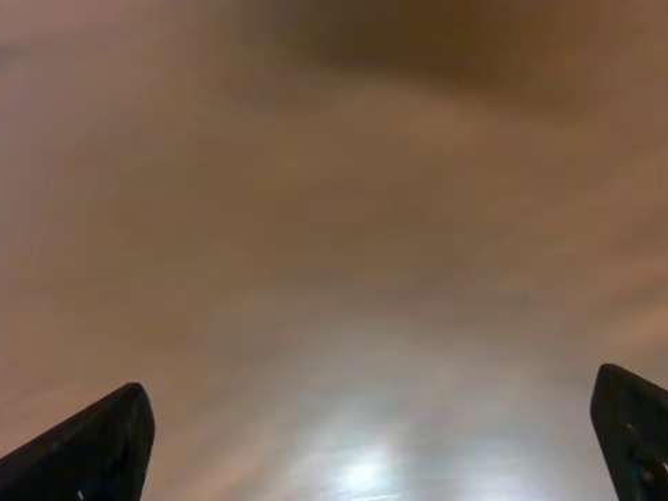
Q: How far away does the point at (564, 398) sit from the point where this was shot, in inches? Leave out the unit.
A: 7.5
Q: Give the range difference of the point at (223, 316) relative to the point at (542, 59). Measure in inches. Leave out the unit.
A: 1.4
Q: i need the depth for the point at (341, 106)
Measure in inches. Leave out the unit.
A: 7.5
Q: Distance of the point at (96, 281) from the lens, in inches? Leave out the unit.
A: 8.6
Q: distance from the point at (82, 181) to the point at (341, 106), in inches? Leave out the unit.
A: 4.9
Q: Range to the point at (127, 213), in inches? Leave out the unit.
A: 8.3
Q: Checking: how far is the point at (82, 181) from my camera right now, in inches? Leave out the unit.
A: 8.4
